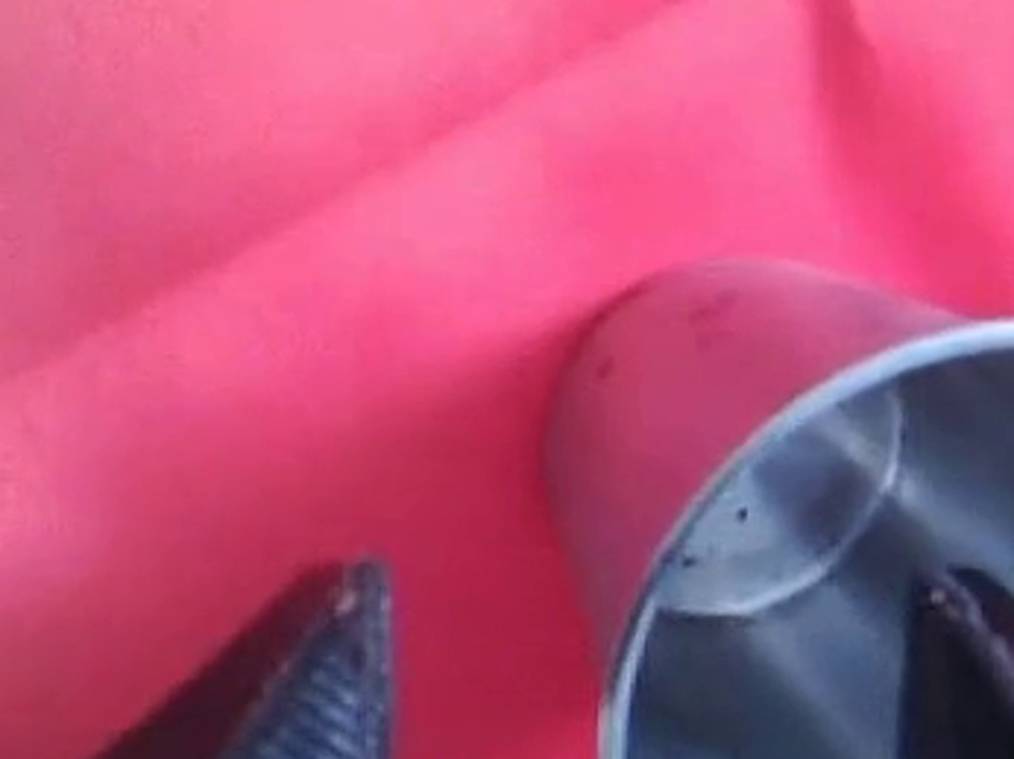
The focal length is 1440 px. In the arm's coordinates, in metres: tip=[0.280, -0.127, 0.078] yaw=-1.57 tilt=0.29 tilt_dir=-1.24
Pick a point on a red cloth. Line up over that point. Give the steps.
Red cloth: at (232, 36)
Spot straight below the gripper: (491, 362)
Offset right in the image ≈ -0.031 m
Offset up in the image ≈ 0.044 m
Image right, in the arm's axes = (cos(yaw), sin(yaw)) = (cos(-1.57), sin(-1.57)) = (0.001, -1.000)
Image up, in the arm's axes = (-sin(yaw), cos(yaw)) = (1.000, 0.001)
Move = offset right × image right + offset up × image up = -0.031 × (0.001, -1.000) + 0.044 × (1.000, 0.001) = (0.044, 0.031) m
Goal = tip + move = (0.280, -0.127) + (0.044, 0.031) = (0.324, -0.096) m
Distance to move = √(0.044² + 0.031²) = 0.054 m
Lined up to begin with (within 0.02 m)? 0.054 ≥ 0.02, so no
